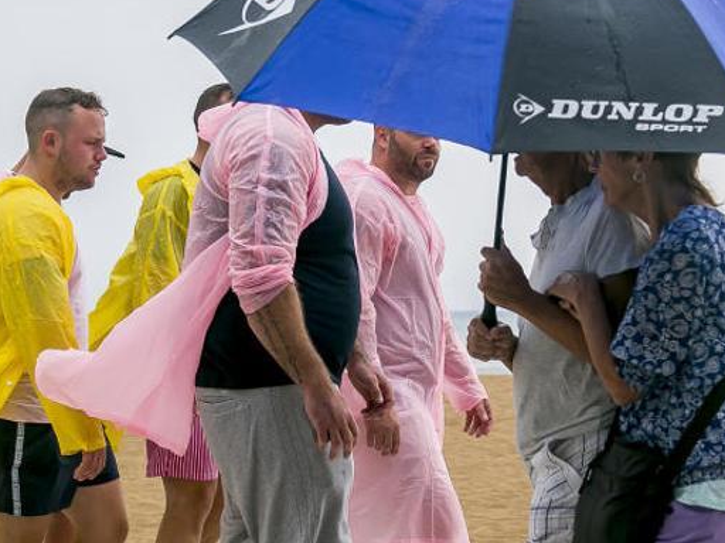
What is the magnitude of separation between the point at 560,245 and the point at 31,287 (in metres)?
1.63

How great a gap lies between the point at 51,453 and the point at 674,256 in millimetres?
2225

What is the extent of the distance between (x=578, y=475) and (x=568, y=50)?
956 mm

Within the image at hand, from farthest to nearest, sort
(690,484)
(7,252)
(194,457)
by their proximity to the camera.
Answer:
1. (194,457)
2. (7,252)
3. (690,484)

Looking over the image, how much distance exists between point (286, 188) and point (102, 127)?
1.56 m

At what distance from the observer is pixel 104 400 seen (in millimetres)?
3931

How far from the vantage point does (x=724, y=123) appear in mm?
3274

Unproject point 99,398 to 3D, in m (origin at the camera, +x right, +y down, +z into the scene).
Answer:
(-0.63, 0.31, 3.94)

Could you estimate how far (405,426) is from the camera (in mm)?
4816

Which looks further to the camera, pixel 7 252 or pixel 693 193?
pixel 7 252

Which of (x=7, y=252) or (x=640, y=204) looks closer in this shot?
(x=640, y=204)

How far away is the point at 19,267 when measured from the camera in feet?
15.0

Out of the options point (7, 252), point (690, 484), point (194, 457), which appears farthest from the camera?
point (194, 457)

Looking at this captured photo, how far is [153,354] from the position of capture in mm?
3809

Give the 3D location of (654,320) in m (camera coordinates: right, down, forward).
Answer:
(0.58, 0.10, 3.20)

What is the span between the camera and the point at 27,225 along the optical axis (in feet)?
15.1

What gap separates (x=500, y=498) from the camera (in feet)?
35.0

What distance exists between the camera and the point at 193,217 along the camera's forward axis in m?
3.95

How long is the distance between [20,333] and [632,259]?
6.16 ft

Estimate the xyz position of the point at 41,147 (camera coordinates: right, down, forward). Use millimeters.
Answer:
(-971, -375, 4956)

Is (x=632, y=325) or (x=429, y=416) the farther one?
(x=429, y=416)

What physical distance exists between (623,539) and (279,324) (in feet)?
2.98

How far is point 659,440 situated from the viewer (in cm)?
322
